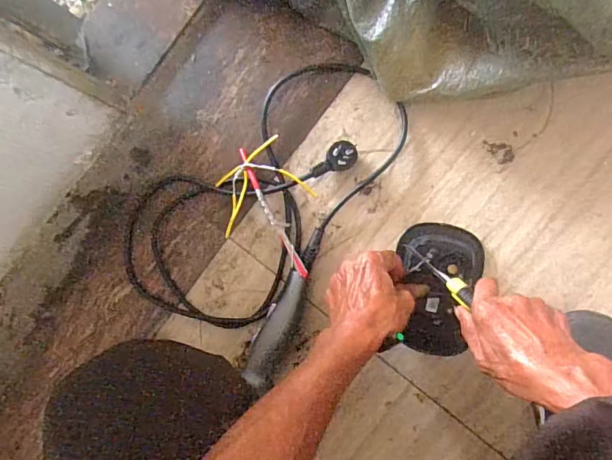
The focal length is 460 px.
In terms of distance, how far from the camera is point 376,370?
20.74 inches

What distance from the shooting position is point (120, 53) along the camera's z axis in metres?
0.566

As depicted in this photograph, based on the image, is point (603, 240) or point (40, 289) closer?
point (603, 240)

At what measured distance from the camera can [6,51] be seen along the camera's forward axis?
1.227 ft

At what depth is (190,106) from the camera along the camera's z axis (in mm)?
560

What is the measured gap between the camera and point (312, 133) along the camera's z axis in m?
0.545

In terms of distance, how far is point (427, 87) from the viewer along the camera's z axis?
485 mm

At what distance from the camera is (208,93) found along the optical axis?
0.559m

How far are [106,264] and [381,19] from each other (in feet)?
1.419

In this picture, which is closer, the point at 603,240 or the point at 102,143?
the point at 603,240

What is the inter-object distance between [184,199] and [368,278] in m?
0.263

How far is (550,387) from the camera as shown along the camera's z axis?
1.125 feet

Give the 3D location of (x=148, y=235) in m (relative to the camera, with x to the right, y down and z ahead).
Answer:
(-0.196, 0.007, 0.570)

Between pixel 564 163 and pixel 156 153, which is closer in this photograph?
pixel 564 163

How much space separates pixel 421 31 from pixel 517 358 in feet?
1.059

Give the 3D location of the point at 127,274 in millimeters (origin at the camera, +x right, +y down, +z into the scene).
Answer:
(-224, 55, 575)

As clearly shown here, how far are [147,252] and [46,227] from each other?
0.133 meters

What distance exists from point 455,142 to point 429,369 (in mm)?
259

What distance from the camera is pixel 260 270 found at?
0.546 m

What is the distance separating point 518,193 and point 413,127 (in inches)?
5.42

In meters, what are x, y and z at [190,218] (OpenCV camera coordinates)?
(-0.141, -0.014, 0.561)
